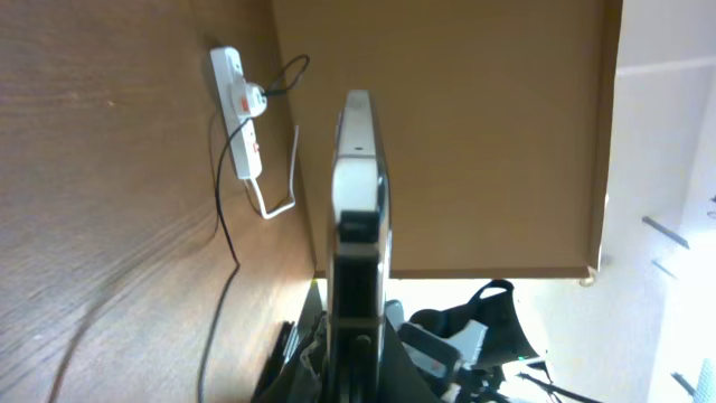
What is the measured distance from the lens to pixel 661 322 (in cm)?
271.4

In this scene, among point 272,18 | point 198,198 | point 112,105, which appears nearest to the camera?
point 112,105

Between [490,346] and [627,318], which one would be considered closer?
[490,346]

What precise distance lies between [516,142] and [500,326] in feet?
2.403

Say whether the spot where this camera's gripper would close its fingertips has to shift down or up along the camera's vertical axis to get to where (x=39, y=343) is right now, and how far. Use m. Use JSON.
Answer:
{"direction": "down", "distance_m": 0.066}

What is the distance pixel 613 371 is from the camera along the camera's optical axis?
290.9 centimetres

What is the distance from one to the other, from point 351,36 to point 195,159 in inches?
22.48

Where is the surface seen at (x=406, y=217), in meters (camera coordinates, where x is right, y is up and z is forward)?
(0.133, -0.043, 1.014)

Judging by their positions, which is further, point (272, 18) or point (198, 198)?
point (272, 18)

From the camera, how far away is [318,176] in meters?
1.011

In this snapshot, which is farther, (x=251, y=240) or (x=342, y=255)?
(x=251, y=240)

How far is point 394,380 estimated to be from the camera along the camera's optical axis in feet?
0.198

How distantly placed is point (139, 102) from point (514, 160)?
83.9 cm

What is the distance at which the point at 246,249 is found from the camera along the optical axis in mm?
614

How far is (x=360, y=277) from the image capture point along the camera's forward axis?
6.2cm

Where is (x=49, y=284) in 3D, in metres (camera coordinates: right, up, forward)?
(-0.229, -0.061, 0.267)

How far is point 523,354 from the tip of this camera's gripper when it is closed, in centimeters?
24.4

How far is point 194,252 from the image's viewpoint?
1.500ft

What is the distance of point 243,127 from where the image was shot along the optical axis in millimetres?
570

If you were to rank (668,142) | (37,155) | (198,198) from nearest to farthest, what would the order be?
(37,155)
(198,198)
(668,142)

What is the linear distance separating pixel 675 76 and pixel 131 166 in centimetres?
285.2

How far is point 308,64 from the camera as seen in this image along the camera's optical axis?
3.015 ft

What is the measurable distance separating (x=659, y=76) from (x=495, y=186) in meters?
1.994

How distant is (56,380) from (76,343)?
2.7 cm

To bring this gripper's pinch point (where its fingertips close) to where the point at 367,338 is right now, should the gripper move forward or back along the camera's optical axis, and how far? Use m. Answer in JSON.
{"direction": "back", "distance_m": 0.031}

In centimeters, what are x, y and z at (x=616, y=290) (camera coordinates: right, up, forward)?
(193.8, -66.1, 269.7)

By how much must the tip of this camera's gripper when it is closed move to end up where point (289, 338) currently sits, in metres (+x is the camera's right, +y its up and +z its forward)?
(-0.144, -0.250, 0.659)
